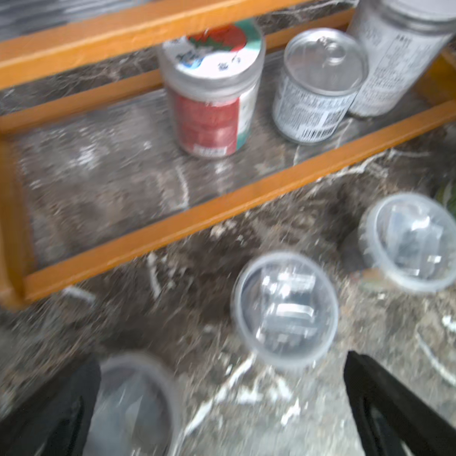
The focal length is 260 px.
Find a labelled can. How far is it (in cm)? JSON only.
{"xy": [323, 75], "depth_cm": 22.1}
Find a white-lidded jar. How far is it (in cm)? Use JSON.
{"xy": [402, 30], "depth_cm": 20.2}
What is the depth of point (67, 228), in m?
0.247
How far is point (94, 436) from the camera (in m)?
0.141
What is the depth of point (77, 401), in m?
0.081
